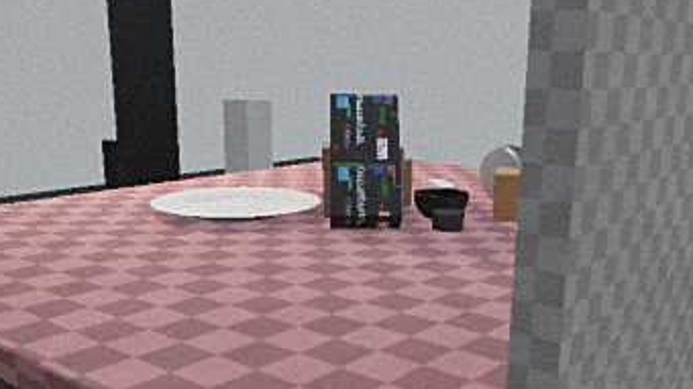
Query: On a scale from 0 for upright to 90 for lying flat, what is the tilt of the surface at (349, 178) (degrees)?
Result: 38°
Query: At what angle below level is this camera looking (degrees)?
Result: 10°
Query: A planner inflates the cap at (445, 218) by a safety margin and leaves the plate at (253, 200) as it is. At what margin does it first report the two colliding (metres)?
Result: 0.17 metres
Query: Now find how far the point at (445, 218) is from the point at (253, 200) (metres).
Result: 0.32 metres
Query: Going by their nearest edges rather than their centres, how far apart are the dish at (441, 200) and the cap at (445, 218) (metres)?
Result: 0.02 metres
